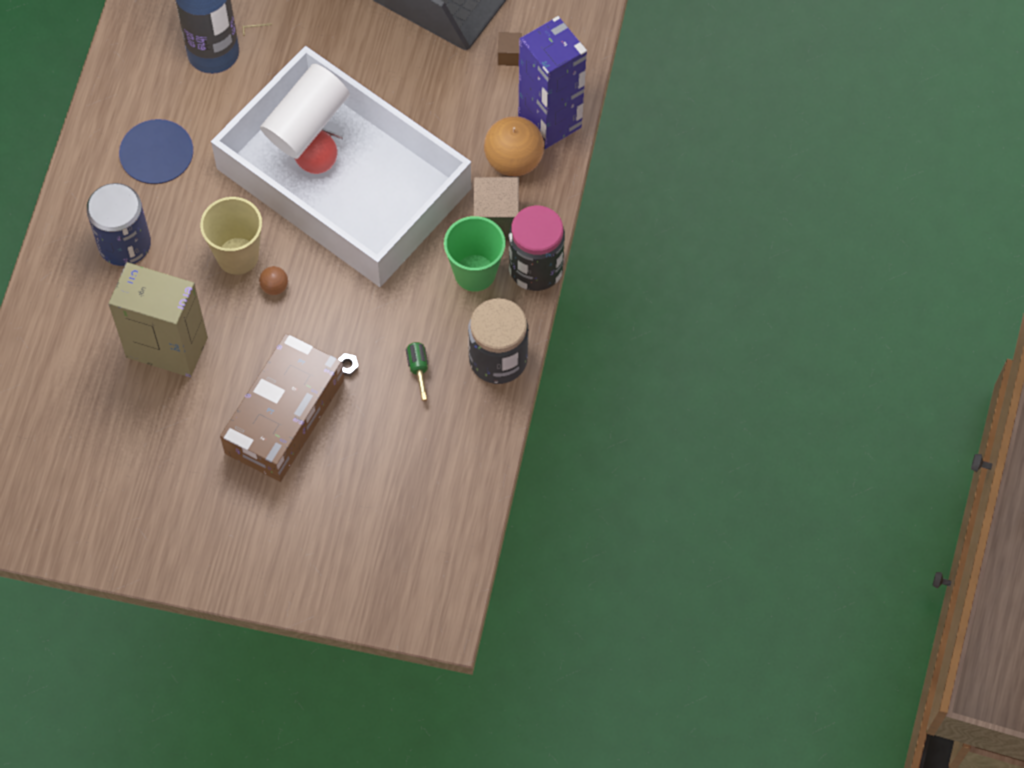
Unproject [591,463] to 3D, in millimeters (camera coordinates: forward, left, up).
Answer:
(3992, -137, -137)

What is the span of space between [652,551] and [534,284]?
0.882 meters

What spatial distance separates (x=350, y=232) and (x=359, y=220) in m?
0.023

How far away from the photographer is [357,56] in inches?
132.22

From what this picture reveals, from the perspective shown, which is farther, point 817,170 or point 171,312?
point 817,170

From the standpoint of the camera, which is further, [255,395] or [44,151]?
[44,151]

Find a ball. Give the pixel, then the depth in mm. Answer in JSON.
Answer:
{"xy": [273, 280], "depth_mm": 3162}

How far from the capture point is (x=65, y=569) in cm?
302.4

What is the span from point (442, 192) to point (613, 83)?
3.956 feet

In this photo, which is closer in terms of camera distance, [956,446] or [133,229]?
[133,229]

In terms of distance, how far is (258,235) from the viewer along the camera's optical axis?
313.1cm

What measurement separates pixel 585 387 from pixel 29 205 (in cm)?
106.2

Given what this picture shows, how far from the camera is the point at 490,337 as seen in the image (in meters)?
3.047

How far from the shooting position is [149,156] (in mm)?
3281

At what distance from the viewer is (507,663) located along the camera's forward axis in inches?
151.17

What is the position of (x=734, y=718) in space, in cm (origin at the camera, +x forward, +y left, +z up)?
(380.4, -36.4, -54.8)

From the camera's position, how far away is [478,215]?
3174 mm

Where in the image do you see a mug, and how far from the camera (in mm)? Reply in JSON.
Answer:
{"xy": [305, 111], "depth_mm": 3152}

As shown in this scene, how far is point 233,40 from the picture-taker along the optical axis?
3.308 m
